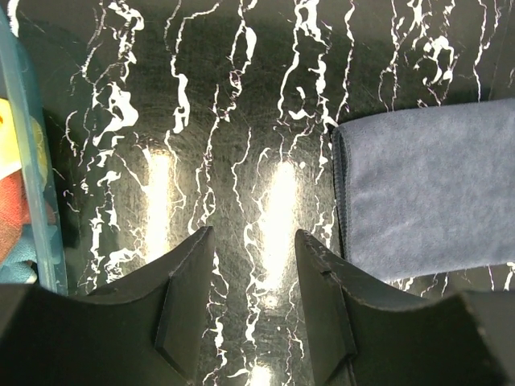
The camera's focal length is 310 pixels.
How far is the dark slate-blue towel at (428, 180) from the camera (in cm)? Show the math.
Physical size: about 17.5 cm
Edge pixels: (421, 109), (438, 272)
Apparent size = sqrt((438 - 421)^2 + (272 - 109)^2) = 164 px
Depth = focal length * physical size / apparent size = 310 * 17.5 / 164 = 33.1 cm
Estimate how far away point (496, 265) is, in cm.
34.8
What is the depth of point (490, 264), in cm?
34.2
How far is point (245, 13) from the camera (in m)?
0.28
